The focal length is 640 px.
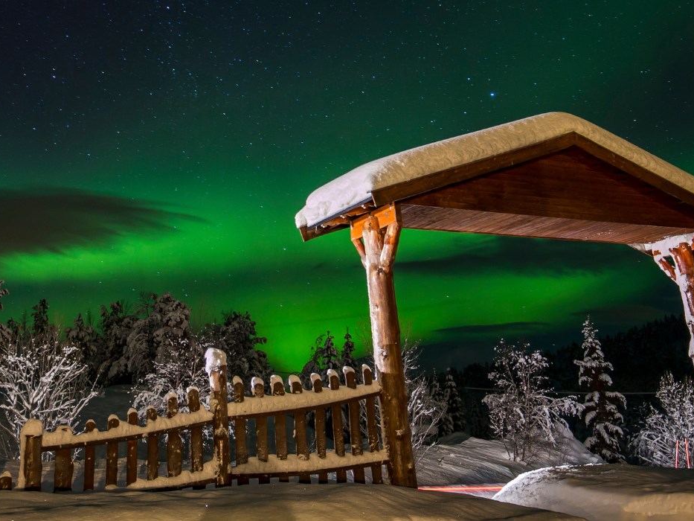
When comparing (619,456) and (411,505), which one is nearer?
(411,505)

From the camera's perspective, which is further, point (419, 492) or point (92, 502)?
point (419, 492)

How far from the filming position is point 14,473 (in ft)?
65.5

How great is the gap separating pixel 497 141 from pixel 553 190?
122cm

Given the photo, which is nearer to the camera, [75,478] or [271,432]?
[75,478]

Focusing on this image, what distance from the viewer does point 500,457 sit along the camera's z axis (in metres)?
39.9

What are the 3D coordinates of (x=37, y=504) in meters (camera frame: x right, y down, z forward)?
(-2.25, 1.77, 4.43)

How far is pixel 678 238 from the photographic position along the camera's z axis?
10251 mm

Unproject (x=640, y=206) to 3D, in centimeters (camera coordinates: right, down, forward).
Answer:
(404, -75, 943)

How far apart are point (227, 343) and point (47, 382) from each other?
22.0 meters

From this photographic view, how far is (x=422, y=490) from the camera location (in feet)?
20.4

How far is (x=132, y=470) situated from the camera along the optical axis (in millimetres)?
5604

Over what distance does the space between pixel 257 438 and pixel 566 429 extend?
38.9 meters

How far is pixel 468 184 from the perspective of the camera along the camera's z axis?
7913 mm

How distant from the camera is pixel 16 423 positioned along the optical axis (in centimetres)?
2372

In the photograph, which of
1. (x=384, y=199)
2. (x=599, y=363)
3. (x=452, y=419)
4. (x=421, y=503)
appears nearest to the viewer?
(x=421, y=503)

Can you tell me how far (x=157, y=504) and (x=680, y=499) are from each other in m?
6.46

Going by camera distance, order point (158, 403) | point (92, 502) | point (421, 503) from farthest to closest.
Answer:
point (158, 403)
point (421, 503)
point (92, 502)

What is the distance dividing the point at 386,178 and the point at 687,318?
5.67 m

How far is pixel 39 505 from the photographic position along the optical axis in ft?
14.3

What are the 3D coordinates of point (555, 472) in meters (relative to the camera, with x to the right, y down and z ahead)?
(3.15, 3.25, 10.25)

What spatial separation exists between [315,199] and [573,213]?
11.7ft

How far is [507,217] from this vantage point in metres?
8.49
